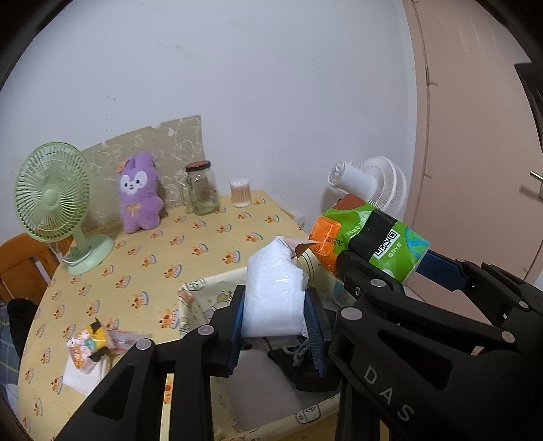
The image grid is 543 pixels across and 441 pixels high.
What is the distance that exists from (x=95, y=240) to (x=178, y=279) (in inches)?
13.89

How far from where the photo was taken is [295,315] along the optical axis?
85 millimetres

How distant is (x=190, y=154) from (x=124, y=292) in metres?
0.443

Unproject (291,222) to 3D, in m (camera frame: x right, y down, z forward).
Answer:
(0.041, -0.036, 0.498)

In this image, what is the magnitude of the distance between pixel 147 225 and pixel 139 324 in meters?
0.330

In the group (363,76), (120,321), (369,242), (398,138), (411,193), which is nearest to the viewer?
(369,242)

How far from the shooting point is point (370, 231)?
0.121m

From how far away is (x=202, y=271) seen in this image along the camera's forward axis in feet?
1.172

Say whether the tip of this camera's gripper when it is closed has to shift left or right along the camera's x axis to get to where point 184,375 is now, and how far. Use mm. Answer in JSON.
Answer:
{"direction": "left", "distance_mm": 26}

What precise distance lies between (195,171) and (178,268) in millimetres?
263

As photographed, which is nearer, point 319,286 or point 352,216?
point 352,216

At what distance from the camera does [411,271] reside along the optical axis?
0.334 ft

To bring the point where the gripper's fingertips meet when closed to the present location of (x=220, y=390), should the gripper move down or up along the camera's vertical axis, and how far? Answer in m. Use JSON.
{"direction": "down", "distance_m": 0.095}

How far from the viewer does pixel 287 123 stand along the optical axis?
2.074 ft

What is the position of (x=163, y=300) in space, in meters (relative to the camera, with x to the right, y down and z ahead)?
(-0.182, 0.103, 0.297)

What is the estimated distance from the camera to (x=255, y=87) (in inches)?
20.97

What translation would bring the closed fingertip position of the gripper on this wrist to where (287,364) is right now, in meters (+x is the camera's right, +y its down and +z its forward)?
(0.013, 0.092, 0.052)

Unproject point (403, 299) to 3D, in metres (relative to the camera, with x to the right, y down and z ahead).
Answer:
(0.050, 0.024, 0.067)

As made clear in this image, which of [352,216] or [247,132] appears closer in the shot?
[352,216]

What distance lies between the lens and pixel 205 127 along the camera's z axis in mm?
545

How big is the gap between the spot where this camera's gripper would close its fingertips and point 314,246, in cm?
3.9

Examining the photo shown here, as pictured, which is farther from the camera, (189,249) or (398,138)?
(398,138)

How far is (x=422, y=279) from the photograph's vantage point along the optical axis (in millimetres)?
1056

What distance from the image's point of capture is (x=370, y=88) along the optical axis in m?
0.655

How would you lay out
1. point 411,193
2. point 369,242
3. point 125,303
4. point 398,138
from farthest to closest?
point 411,193 > point 398,138 > point 125,303 > point 369,242

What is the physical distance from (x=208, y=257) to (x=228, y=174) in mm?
356

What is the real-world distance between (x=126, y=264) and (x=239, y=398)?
14.97 inches
